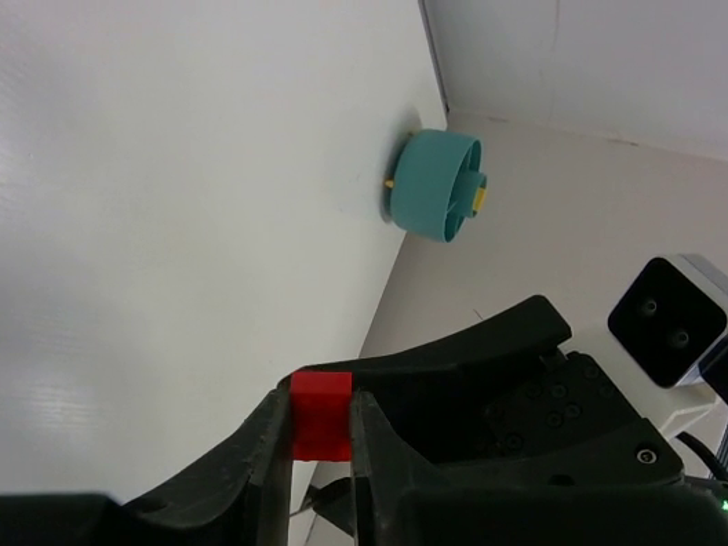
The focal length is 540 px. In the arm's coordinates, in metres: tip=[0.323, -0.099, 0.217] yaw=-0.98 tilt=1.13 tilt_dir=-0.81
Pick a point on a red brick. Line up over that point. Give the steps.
Red brick: at (321, 414)
Where the gripper would land: left of the picture
Error right in the picture ≈ -0.007 m (as if seen from straight overhead; perspective puts the point's pixel right of the landing spot)
Error up in the picture ≈ 0.002 m
Picture right, in the arm's axes = (cos(yaw), sin(yaw)) = (cos(-0.98), sin(-0.98)) = (0.557, -0.830)
Picture up, in the arm's axes = (-sin(yaw), cos(yaw)) = (0.830, 0.557)
Move = error right * picture right + error up * picture up = -0.007 * (0.557, -0.830) + 0.002 * (0.830, 0.557) = (-0.002, 0.007) m
New position = tip + move = (0.323, -0.099) + (-0.002, 0.007) = (0.321, -0.092) m
Length of the move = sqrt((-0.002)^2 + 0.007^2) = 0.007 m
Lined up before moving (within 0.02 m)? 0.007 < 0.02, so yes
